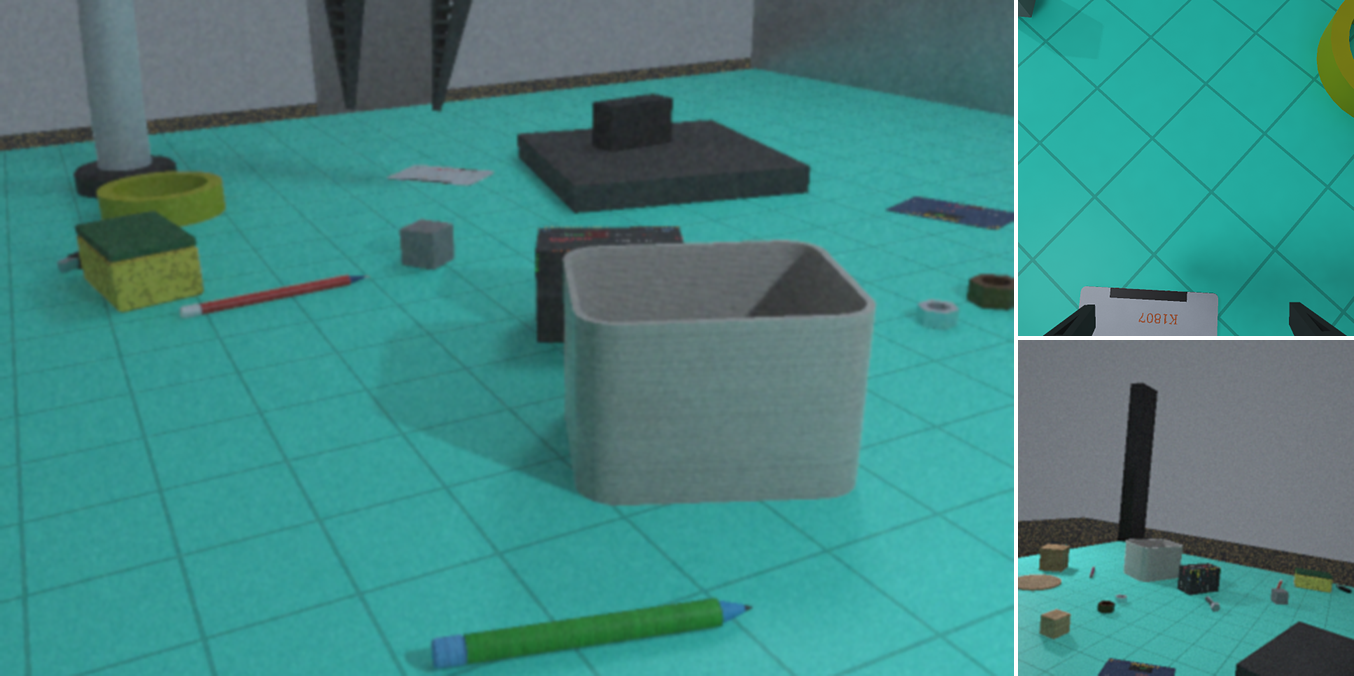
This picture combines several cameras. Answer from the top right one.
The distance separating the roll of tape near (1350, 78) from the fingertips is 0.17 metres.
